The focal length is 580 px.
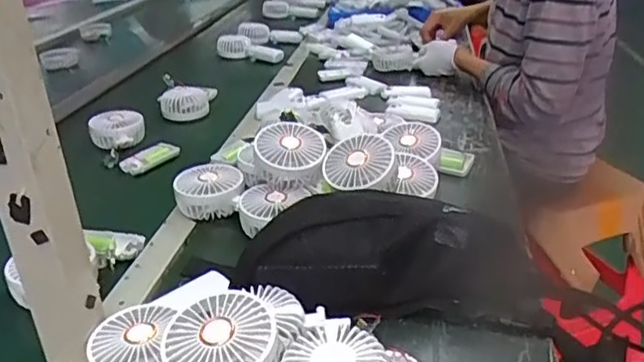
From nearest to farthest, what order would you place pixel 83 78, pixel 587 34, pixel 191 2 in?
pixel 587 34 < pixel 83 78 < pixel 191 2

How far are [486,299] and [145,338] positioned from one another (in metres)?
0.310

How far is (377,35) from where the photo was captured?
1449mm

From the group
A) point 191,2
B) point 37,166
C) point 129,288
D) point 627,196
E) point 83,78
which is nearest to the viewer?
point 37,166

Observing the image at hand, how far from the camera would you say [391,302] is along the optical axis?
55.4 cm

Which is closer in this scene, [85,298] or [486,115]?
[85,298]

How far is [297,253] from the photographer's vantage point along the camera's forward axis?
0.553m

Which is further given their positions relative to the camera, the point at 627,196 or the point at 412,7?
the point at 412,7

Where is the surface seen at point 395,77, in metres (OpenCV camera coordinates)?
(0.148, -0.210, 1.177)

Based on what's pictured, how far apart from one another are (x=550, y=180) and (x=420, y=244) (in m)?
0.719

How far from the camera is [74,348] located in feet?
1.633

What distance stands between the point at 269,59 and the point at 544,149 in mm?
648

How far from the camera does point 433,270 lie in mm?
557

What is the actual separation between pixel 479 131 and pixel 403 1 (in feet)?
2.508

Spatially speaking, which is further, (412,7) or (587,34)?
(412,7)

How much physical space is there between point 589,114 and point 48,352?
3.391 ft

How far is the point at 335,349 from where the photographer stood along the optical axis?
44.4 centimetres

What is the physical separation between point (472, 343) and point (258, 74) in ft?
3.202

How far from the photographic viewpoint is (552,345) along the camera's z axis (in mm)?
509

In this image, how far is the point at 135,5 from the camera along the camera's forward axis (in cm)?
226.5

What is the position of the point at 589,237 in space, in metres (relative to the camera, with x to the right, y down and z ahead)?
(0.562, 0.119, 1.222)

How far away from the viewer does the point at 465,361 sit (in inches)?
19.92

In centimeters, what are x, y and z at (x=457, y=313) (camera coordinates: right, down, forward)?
(12.8, 12.5, 54.7)
